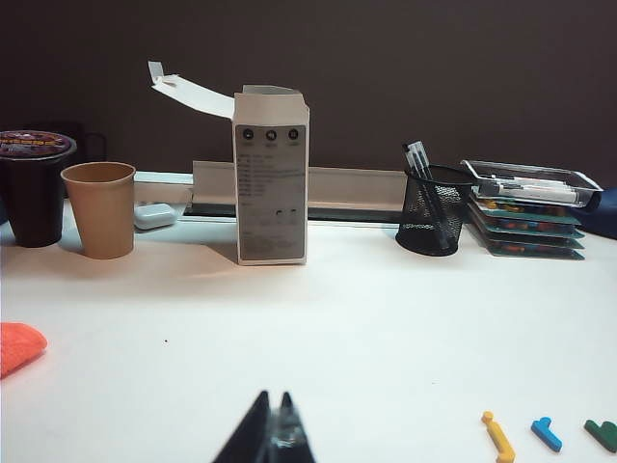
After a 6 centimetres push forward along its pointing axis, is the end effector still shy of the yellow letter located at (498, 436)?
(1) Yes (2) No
(1)
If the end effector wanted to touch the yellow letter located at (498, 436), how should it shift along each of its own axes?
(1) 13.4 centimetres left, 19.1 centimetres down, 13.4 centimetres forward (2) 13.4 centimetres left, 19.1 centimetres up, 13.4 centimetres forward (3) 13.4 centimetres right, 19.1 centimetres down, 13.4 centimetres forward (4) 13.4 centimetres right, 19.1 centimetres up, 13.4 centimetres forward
(3)
